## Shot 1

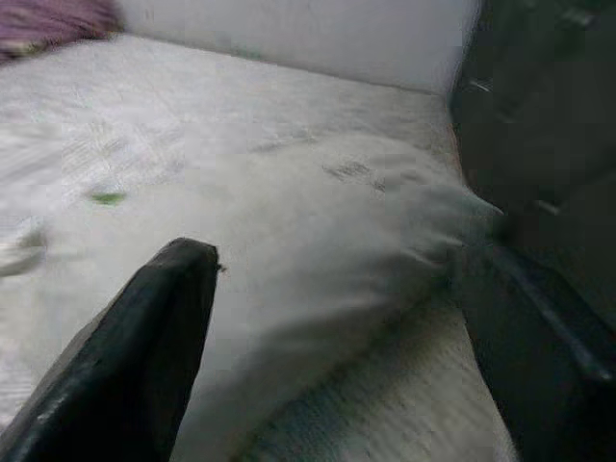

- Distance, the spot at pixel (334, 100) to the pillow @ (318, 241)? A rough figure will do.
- Estimated: 90cm.
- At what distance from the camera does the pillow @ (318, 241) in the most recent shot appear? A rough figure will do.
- That's 41cm.
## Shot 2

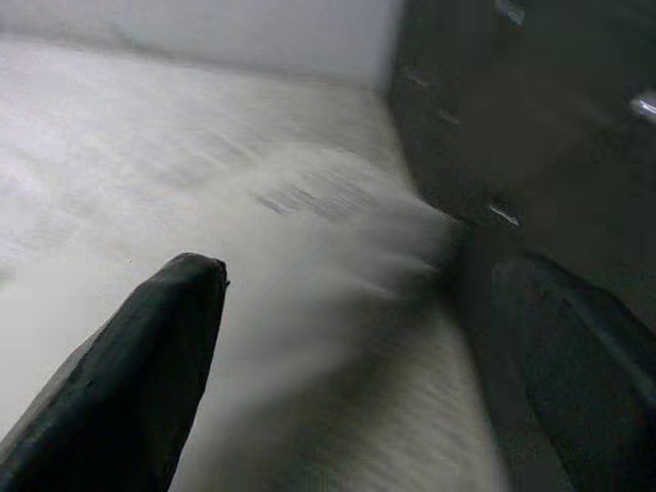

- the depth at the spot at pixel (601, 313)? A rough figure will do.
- 7cm from the camera.
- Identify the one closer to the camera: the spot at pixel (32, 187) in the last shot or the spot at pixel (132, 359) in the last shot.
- The spot at pixel (132, 359) in the last shot.
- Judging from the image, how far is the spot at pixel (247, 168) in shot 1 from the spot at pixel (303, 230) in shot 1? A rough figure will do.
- About 14cm.
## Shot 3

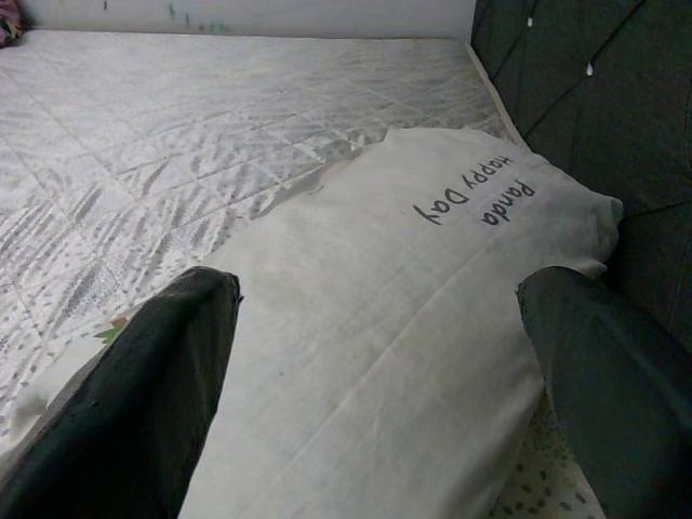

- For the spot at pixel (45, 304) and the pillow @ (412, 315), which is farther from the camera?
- The spot at pixel (45, 304), it's more distant.
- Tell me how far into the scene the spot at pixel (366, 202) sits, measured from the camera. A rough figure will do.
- Roughly 40cm.
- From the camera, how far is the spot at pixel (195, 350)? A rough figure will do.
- About 8cm.
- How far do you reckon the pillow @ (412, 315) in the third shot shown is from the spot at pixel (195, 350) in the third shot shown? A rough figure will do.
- Best guess: 25cm.
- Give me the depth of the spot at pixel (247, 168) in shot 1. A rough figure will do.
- 49cm or so.
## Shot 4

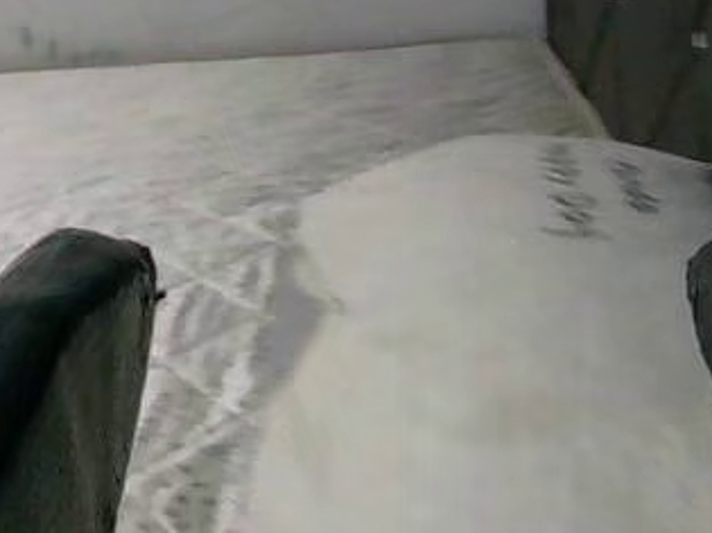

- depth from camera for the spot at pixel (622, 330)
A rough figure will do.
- Roughly 40cm.
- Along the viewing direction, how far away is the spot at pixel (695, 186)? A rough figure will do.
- About 58cm from the camera.
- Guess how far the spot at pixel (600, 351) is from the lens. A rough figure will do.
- It's about 39cm away.
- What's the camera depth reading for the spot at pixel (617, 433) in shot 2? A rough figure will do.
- Roughly 6cm from the viewpoint.
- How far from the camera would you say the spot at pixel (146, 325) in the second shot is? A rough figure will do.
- It's 7cm away.
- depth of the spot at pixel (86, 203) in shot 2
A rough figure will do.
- Roughly 68cm from the viewpoint.
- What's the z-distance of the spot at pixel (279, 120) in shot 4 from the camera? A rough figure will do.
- 118cm from the camera.
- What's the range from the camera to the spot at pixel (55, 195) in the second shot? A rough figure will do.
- Around 68cm.
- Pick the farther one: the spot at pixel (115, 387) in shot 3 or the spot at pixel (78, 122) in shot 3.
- the spot at pixel (78, 122) in shot 3
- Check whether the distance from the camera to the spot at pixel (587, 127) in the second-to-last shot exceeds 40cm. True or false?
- True.
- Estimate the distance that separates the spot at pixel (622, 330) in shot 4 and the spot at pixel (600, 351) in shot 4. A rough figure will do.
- roughly 2cm
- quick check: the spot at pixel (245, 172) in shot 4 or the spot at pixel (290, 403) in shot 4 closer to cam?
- Going with the spot at pixel (290, 403) in shot 4.
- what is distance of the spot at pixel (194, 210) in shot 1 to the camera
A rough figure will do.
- The depth is 41cm.
